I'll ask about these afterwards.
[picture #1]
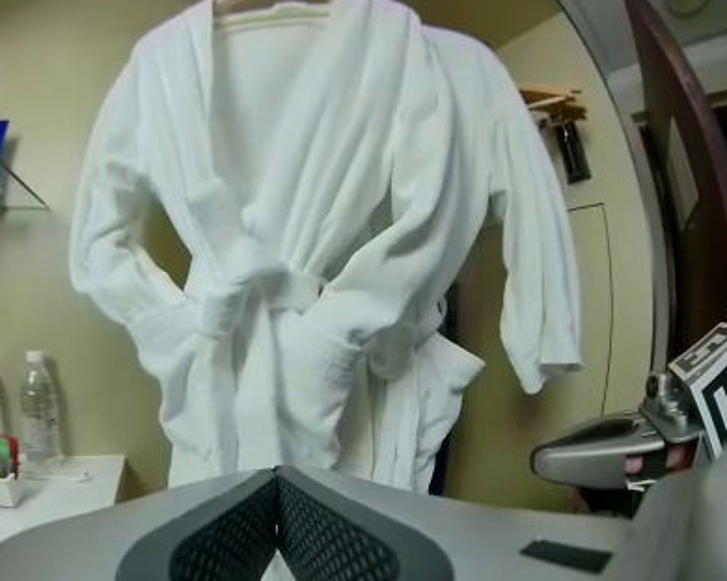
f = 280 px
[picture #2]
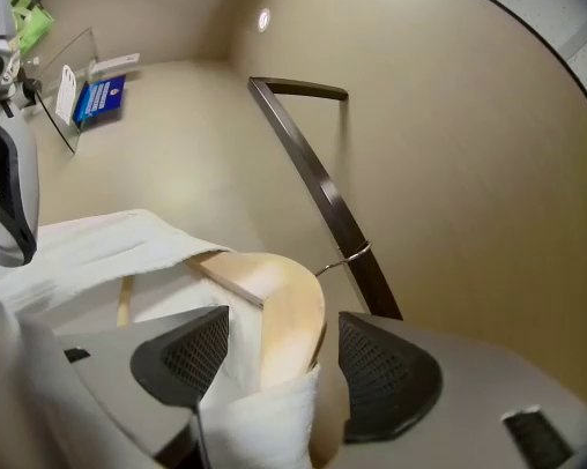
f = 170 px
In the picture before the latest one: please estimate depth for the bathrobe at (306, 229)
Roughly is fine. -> I'd estimate 271 millimeters.
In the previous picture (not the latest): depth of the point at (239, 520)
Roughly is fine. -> I'd estimate 63 millimeters.
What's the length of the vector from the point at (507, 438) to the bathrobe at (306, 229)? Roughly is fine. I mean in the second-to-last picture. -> 806 millimeters or so.
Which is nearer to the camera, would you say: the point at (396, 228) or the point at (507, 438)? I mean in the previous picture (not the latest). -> The closer one is the point at (396, 228).
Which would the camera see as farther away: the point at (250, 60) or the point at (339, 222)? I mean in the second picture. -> The point at (250, 60) lies farther out.
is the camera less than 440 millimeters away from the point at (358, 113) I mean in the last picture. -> yes
